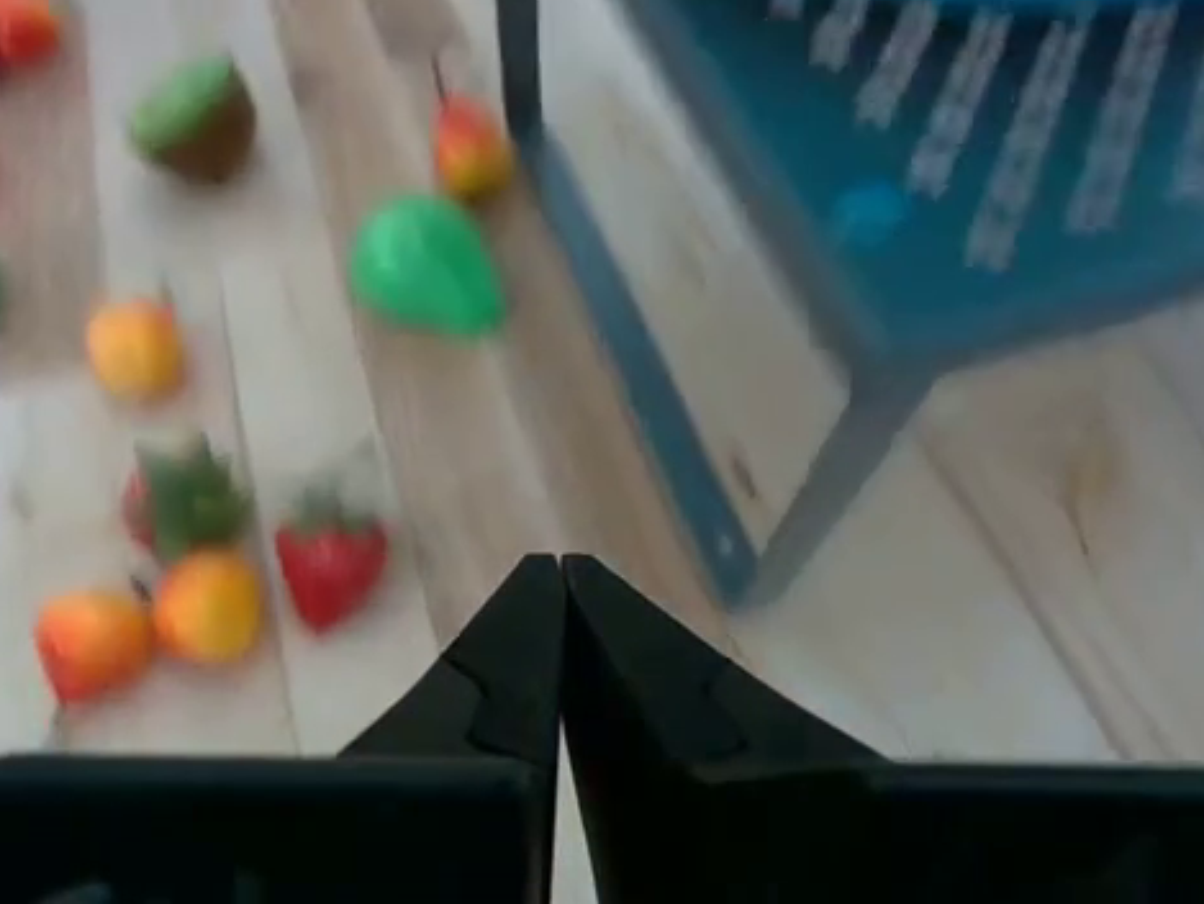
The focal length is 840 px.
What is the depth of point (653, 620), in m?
0.08
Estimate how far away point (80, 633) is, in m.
0.23
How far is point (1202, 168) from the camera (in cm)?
11.7
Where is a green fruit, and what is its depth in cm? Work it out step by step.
Pixel: (419, 263)
Edges: (355, 248), (497, 275)
Apparent span = sqrt((497 - 355)^2 + (275 - 248)^2) = 145 px
True span ≈ 5.0 cm
Distance from the camera = focal length * true span / apparent span = 840 * 5.0 / 145 = 29.0 cm
